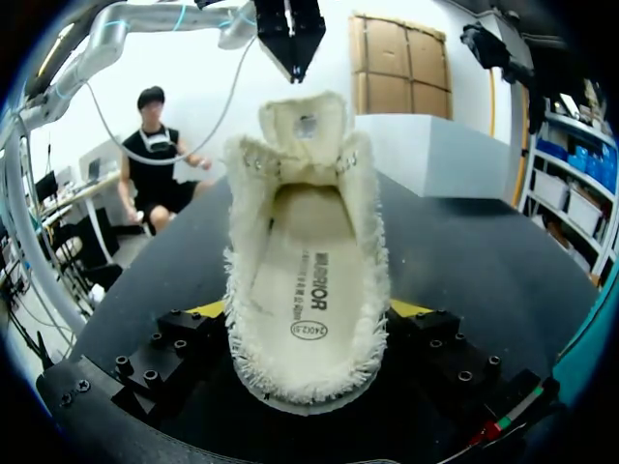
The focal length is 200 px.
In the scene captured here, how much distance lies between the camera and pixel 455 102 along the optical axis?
3.785 ft

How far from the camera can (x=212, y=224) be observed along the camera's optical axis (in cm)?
23.5

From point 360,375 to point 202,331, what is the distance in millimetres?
65

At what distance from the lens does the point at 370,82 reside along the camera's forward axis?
108.2 cm

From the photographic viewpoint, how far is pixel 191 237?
0.685ft

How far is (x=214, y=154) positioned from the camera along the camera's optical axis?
54.72 inches

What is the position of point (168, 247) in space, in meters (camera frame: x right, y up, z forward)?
(-0.157, -0.021, 0.188)

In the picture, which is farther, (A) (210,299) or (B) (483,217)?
(B) (483,217)

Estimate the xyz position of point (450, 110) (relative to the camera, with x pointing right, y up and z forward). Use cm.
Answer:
(110.0, 93.2, 113.6)

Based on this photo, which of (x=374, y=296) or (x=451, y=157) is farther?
(x=451, y=157)

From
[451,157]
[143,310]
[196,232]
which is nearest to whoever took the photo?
[143,310]

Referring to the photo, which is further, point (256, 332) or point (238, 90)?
point (238, 90)

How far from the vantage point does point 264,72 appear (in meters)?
1.118

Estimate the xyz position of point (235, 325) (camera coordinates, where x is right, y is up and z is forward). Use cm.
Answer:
(-3.3, -4.2, 7.9)

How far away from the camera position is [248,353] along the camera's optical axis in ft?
0.230

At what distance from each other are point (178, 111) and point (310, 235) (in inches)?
67.70

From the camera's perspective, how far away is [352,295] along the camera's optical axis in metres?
0.107

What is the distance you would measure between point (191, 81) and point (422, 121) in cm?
164.1

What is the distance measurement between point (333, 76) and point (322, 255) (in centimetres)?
151.0

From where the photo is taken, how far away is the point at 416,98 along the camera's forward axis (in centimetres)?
111.0

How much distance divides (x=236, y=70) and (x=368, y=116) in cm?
125.1

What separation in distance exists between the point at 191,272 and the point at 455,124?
1.366ft

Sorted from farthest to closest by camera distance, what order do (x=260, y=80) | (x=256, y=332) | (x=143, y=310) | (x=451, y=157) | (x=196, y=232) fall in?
(x=260, y=80)
(x=451, y=157)
(x=196, y=232)
(x=143, y=310)
(x=256, y=332)
